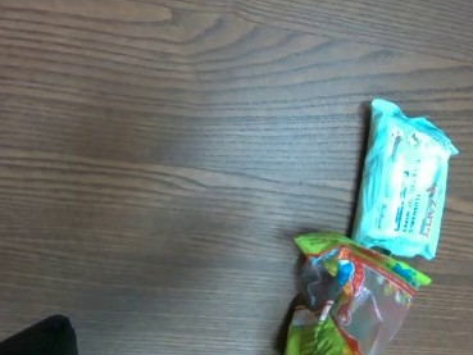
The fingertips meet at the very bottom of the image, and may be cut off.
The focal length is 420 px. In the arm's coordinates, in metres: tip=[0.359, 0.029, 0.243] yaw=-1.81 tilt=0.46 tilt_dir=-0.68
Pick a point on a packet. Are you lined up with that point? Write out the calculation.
Packet: pixel (410, 149)
Going straight down, the gripper lands at: (223, 222)
Error right in the image ≈ 0.148 m
Error up in the image ≈ 0.062 m
Image right, in the arm's axes = (cos(yaw), sin(yaw)) = (cos(-1.81), sin(-1.81)) = (-0.237, -0.972)
Image up, in the arm's axes = (-sin(yaw), cos(yaw)) = (0.972, -0.237)
Move = error right × image right + error up × image up = 0.148 × (-0.237, -0.972) + 0.062 × (0.972, -0.237) = (0.025, -0.159) m
Goal = tip + move = (0.359, 0.029) + (0.025, -0.159) = (0.384, -0.130) m
Length of the move = √(0.025² + (-0.159)²) = 0.161 m
Lined up (within 0.02 m)? 0.161 ≥ 0.02, so no
